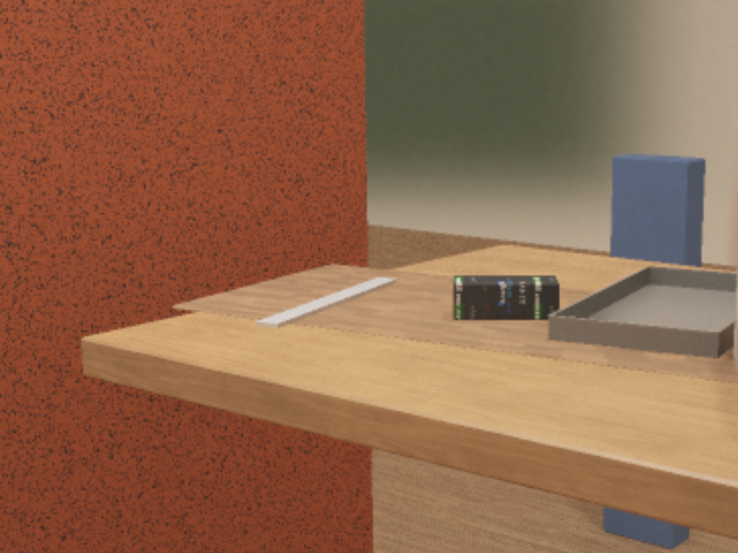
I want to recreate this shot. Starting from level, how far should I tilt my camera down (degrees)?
Around 11 deg
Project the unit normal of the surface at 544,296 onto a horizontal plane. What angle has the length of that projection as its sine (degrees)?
Around 90 deg
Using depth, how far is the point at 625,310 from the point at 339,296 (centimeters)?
Around 23.1cm
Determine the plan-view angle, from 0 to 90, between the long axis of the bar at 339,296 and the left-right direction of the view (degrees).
Around 62 deg
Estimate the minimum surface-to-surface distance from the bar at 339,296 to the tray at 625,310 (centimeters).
Around 19.5cm
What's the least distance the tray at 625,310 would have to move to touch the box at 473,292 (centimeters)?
Around 1.7cm
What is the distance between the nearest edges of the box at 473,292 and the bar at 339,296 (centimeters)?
Around 9.4cm
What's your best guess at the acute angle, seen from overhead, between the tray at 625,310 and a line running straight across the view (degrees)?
Around 59 deg
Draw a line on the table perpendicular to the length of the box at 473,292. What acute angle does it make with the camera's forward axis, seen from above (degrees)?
Around 4 deg
